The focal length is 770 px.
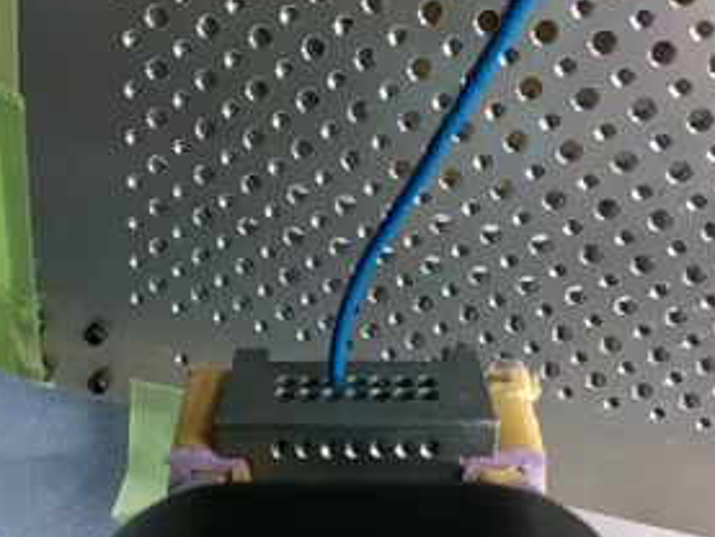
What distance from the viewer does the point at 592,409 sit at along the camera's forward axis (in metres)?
0.35

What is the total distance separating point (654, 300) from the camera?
0.32 metres

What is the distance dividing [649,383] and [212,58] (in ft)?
0.74

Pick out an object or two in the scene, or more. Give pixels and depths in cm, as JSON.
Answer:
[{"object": "black connector", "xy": [347, 419], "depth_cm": 11.0}, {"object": "perforated counter", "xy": [703, 269], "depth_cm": 30.6}]

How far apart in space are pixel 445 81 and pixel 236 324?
0.15 m

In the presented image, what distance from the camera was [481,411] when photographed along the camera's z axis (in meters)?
0.11

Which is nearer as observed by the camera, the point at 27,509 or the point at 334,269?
the point at 334,269

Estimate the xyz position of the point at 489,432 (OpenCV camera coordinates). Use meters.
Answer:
(0.019, 0.023, 0.110)

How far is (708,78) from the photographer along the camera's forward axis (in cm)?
27.0

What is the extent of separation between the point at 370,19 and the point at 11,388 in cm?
28.1

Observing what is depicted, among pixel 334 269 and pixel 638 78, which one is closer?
pixel 638 78

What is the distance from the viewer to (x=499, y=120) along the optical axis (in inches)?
11.38

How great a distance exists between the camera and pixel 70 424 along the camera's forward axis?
0.42 meters

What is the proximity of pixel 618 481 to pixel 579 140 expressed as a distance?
6.75 inches

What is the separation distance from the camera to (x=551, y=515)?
0.08 meters

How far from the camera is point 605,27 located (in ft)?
0.88

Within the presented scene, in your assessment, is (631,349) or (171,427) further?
(171,427)

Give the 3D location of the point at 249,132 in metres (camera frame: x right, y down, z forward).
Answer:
(-0.043, -0.054, 0.309)
